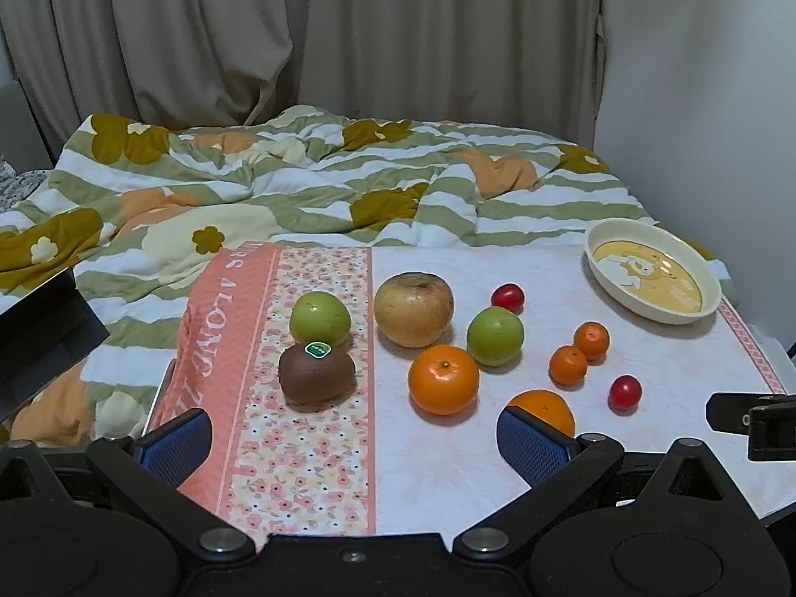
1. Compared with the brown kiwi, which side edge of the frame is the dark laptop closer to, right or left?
Left.
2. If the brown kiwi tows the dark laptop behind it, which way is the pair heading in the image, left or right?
Right.
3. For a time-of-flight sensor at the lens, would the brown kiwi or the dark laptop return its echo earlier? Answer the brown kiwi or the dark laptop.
The brown kiwi.
